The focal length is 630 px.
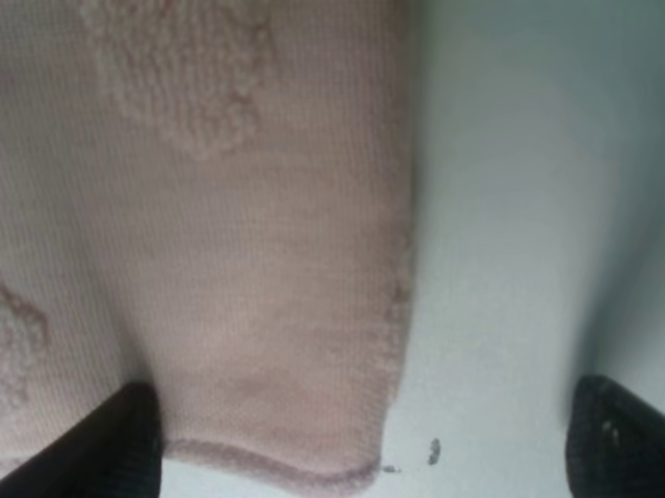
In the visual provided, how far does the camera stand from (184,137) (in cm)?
10.1

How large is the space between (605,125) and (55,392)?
0.107 metres

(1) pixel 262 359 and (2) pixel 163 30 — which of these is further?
(1) pixel 262 359

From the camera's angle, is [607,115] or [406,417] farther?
[406,417]

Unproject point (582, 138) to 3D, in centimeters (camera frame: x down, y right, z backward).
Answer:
(-1.8, 3.8, -10.0)

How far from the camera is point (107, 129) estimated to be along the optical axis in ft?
0.335

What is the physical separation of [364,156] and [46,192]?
5.3 cm

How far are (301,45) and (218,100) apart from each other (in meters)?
0.015

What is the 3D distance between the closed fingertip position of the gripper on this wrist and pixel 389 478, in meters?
0.017

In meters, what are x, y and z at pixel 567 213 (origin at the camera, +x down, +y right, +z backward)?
(-0.007, 0.038, -0.105)

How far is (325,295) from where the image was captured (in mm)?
110

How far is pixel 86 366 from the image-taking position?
0.385ft

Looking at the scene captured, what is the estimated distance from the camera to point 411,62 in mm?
96

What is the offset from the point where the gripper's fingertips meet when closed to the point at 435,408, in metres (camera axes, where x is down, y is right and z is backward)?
(-0.001, 0.015, 0.004)

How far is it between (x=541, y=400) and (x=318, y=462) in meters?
0.044

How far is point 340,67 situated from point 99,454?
69 millimetres

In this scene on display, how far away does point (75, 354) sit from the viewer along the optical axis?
4.59 inches

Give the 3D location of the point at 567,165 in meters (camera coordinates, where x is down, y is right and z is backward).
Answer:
(-0.014, 0.037, -0.102)

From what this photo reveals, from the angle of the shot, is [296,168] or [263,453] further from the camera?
[263,453]

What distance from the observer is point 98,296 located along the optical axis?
0.113 m

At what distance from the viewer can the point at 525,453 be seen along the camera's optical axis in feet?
0.406

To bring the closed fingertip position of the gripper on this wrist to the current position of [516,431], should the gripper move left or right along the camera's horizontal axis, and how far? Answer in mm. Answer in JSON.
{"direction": "right", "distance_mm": 31}

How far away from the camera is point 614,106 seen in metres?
0.098
